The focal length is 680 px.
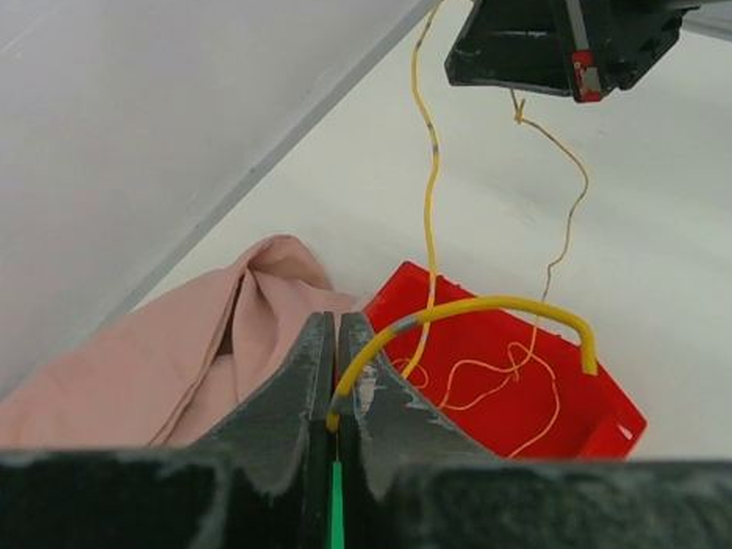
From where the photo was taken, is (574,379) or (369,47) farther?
(369,47)

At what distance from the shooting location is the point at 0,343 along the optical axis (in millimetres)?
557

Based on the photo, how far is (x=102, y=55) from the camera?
0.512 meters

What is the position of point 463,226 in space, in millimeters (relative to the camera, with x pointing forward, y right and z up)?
(574, 82, 41)

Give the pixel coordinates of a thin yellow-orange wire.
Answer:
(455,308)

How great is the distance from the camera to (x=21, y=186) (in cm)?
51.1

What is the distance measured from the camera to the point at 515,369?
1.518 ft

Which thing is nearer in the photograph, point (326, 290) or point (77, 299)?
point (326, 290)

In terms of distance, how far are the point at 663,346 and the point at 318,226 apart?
0.299m

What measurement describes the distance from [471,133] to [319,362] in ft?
1.798

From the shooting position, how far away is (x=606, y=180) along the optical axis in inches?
22.25

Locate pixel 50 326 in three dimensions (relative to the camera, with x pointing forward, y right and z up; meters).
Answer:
(0.588, -0.278, -0.045)

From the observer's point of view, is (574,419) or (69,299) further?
(69,299)

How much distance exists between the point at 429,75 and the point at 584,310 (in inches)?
12.12

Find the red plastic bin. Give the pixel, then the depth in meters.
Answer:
(612, 416), 0.418 meters

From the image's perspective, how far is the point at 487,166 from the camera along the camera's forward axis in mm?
603

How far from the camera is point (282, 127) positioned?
2.285ft

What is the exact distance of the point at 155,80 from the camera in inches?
21.94

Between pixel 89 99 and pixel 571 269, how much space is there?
15.77 inches
